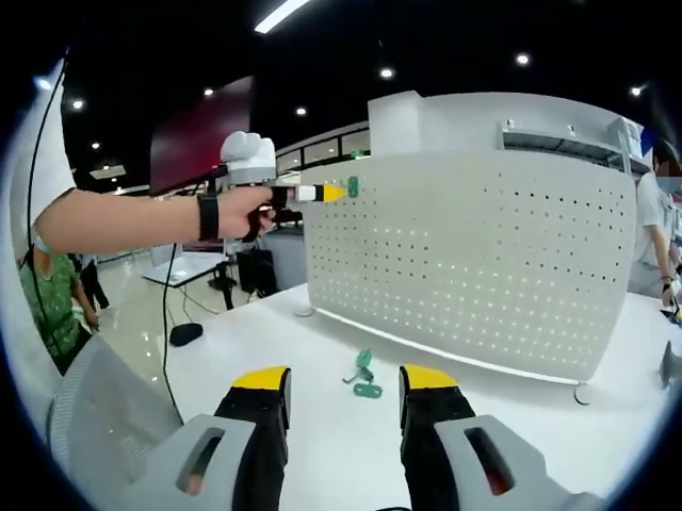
the spot at (191,341) depth beyond the spot at (318,449) (millimetres):
215
closer: the spot at (330,334) or the spot at (435,105):
spot at (330,334)
deeper of the spot at (171,284) and the spot at (158,203):
spot at (171,284)
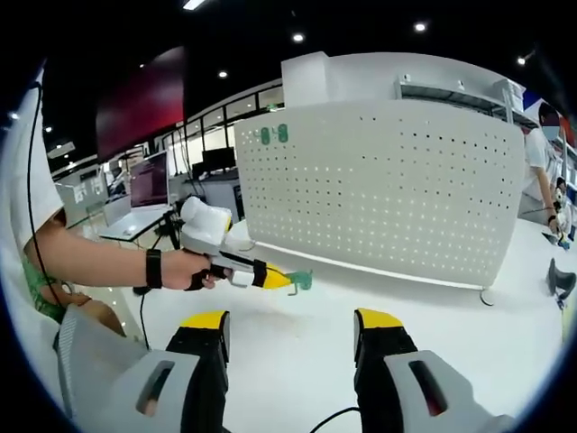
the spot at (297,209) depth beyond the spot at (287,132) (millimetres):
66
closer: the spot at (305,207) or the spot at (431,96):
spot at (305,207)
deeper of the spot at (131,255) and the spot at (390,279):
spot at (390,279)
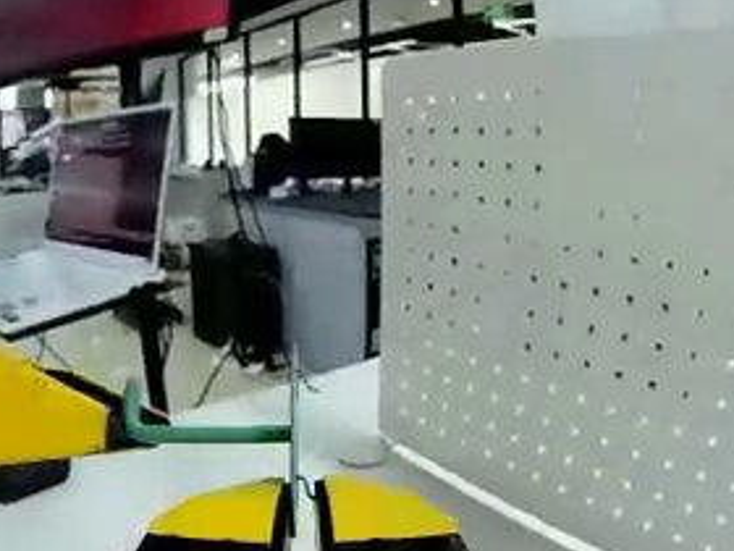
the spot at (250,347) depth beyond the spot at (344,549) (millimetres):
2618
closer: the spot at (30,428) or the spot at (386,148):
spot at (30,428)
deeper of the spot at (496,3) and the spot at (344,526):
spot at (496,3)
